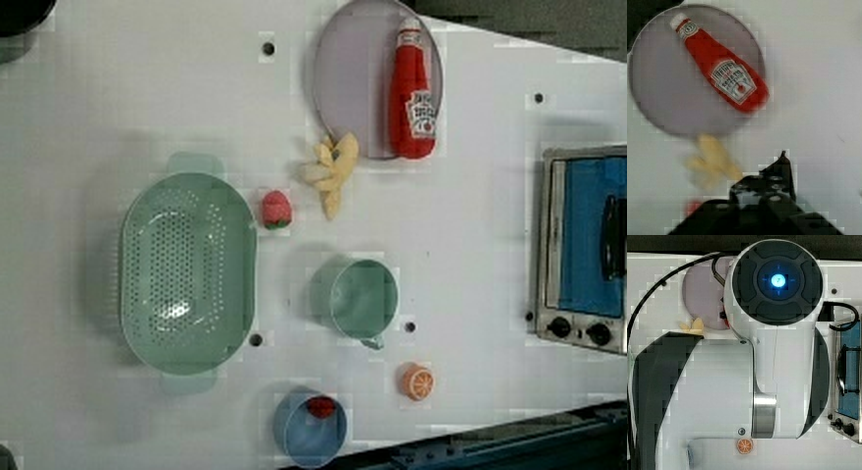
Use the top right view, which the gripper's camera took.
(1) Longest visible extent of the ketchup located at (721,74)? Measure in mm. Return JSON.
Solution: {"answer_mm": 224}
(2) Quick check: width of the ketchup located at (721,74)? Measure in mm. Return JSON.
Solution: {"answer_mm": 59}
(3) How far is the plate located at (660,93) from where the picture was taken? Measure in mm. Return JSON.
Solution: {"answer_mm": 544}
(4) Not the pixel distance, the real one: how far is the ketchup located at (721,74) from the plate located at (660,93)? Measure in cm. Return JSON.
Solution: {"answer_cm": 12.2}
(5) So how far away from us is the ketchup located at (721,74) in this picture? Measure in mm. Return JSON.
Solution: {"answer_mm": 514}
